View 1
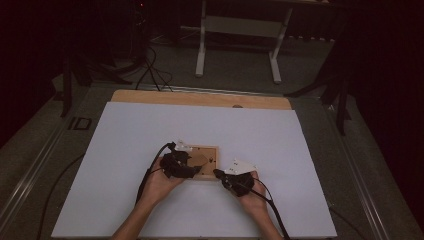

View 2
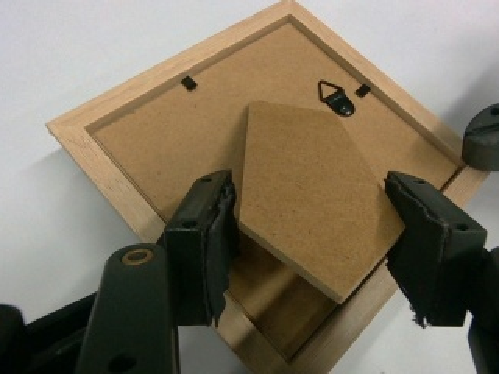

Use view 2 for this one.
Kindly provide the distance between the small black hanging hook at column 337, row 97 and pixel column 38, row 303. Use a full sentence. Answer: From the small black hanging hook at column 337, row 97 to pixel column 38, row 303 it is 13.5 cm.
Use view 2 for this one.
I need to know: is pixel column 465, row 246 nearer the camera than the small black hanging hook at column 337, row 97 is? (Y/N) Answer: Y
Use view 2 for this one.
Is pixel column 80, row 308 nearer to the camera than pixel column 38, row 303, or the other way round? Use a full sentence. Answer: Of pixel column 38, row 303 and pixel column 80, row 308, the shallower in depth is pixel column 80, row 308.
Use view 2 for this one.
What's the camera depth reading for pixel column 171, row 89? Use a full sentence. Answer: Along the camera's viewing axis, pixel column 171, row 89 is 13.2 cm out.
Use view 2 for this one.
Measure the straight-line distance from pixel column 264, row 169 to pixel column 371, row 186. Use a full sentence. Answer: Pixel column 371, row 186 lies at a distance from pixel column 264, row 169 of about 2.9 cm.
